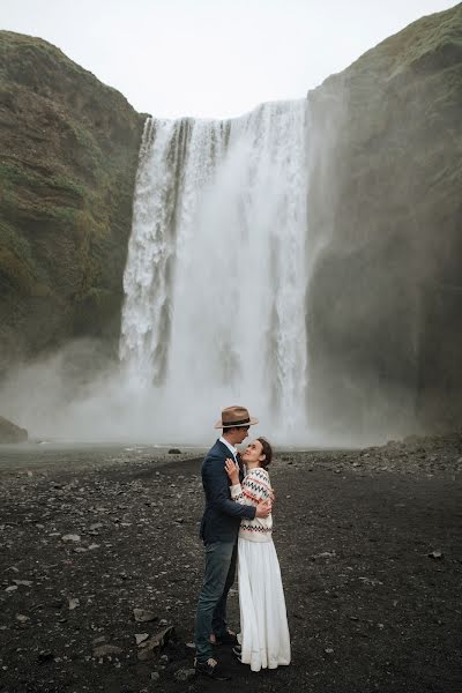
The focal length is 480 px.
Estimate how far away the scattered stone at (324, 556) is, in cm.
732.8
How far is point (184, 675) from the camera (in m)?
4.113
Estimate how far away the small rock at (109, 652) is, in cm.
444.5
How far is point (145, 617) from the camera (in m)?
5.172
